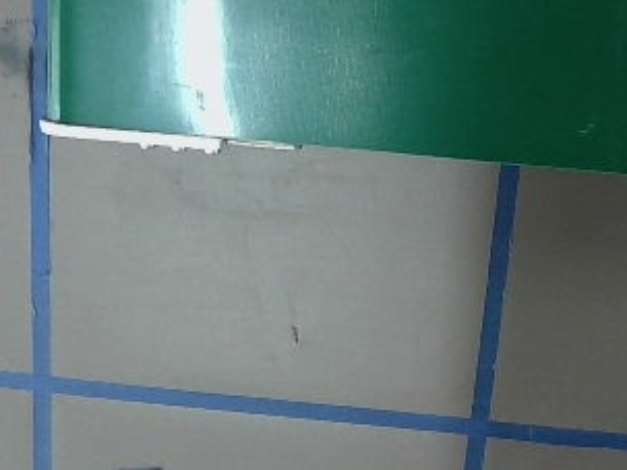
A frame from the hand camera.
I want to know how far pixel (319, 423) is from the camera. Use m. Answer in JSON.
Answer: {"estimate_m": 0.538}
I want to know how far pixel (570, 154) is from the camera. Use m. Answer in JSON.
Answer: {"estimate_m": 0.397}
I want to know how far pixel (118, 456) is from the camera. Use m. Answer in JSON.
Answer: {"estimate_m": 0.560}
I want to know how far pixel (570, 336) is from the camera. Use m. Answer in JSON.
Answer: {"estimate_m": 0.504}
